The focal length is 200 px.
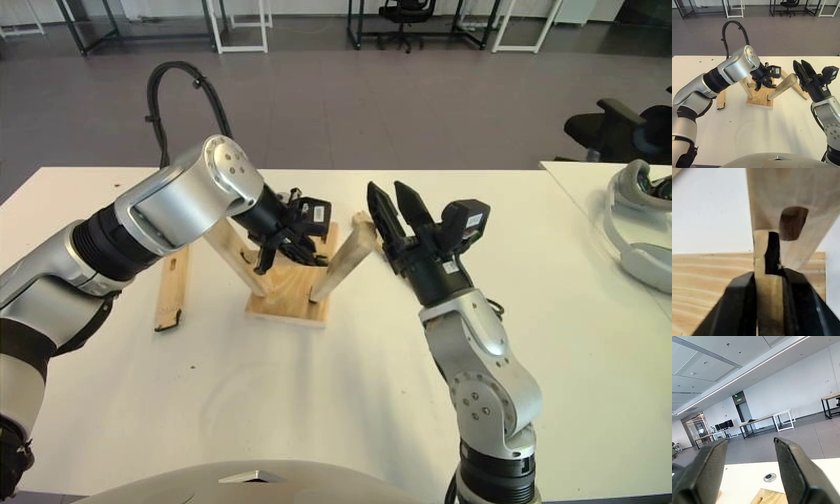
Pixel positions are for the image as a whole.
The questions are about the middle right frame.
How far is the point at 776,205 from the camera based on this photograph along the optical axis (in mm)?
73

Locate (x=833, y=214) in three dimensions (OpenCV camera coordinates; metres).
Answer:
(0.031, -0.015, 0.083)

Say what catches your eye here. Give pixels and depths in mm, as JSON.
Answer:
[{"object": "seat board", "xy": [690, 296], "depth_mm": 180}, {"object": "crossbar", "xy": [770, 331], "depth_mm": 81}]

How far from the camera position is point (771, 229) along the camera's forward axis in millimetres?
86

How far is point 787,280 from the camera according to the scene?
0.264 feet

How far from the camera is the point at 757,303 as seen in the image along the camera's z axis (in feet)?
0.270

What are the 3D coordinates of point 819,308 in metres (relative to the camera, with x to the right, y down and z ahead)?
(0.021, 0.019, 0.064)

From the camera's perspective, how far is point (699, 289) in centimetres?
17.8

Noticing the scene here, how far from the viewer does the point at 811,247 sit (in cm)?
10.9

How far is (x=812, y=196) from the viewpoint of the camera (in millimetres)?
71

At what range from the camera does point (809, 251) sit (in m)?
0.114
